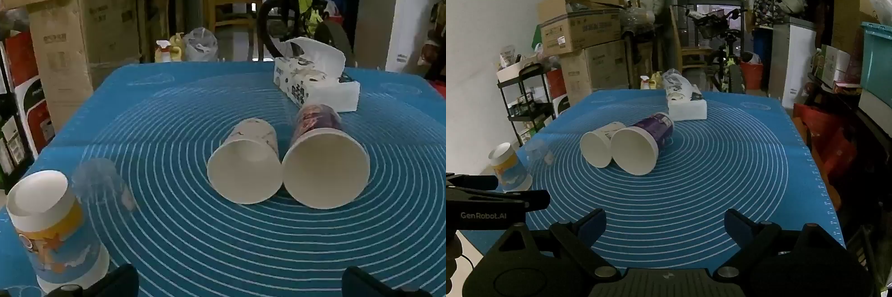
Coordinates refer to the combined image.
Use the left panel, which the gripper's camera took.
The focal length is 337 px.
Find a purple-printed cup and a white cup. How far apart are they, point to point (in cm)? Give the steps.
Purple-printed cup: pixel (324, 159), depth ≈ 29.2 cm
White cup: pixel (245, 159), depth ≈ 30.1 cm
Offset in the image plane ≈ 7.0 cm
Depth offset = 30.1 - 29.2 = 0.9 cm
Total distance = √(offset in the image plane² + depth offset²) = √(7.0² + 0.9²) = 7.1 cm
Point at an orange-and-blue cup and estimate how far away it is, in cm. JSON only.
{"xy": [57, 231], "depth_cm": 20.0}
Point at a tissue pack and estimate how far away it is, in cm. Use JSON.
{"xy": [316, 79], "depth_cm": 45.1}
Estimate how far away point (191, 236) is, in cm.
28.9
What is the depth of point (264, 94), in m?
0.531
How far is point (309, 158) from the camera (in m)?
0.293
